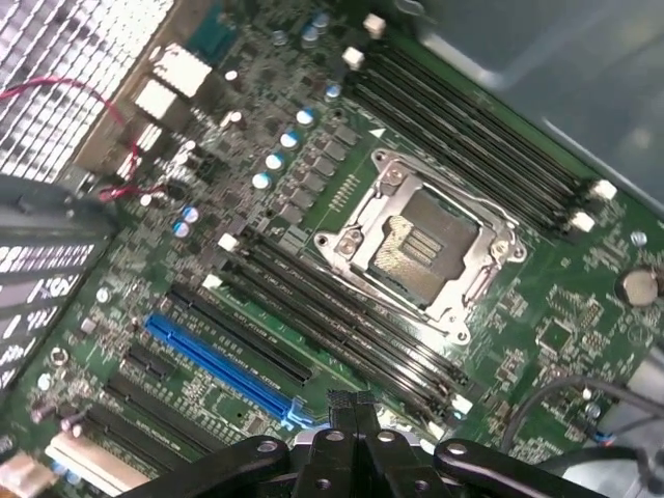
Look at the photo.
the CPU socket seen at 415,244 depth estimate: 23cm
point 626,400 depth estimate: 20cm
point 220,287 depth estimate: 21cm
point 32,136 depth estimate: 16cm
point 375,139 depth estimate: 23cm
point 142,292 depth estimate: 23cm
